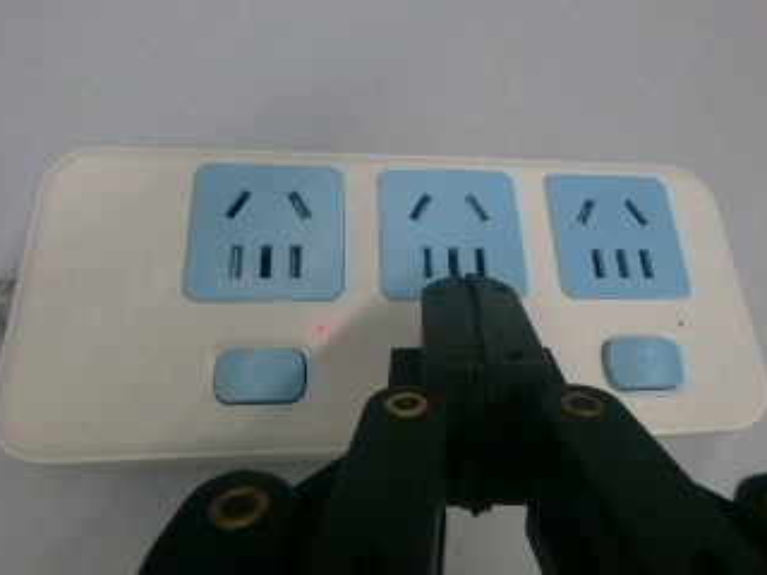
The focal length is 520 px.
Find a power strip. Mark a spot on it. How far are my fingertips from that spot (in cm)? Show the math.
Where the fingertips would meet: pixel (461, 322), depth: about 11.4 cm
Power strip: pixel (228, 269), depth: about 11.3 cm
Ahead = object depth - fingertip depth = 11.3 - 11.4 = -0.1 cm
Right of the fingertips: about -5.1 cm
Down from the fingertips: about -1.1 cm
Distance = sqrt(ahead^2 + right^2 + down^2) = sqrt((-0.1)^2 + (-5.1)^2 + (-1.1)^2) = 5.2 cm
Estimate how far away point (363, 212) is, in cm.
12.2
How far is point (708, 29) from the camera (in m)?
0.21
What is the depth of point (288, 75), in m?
0.17
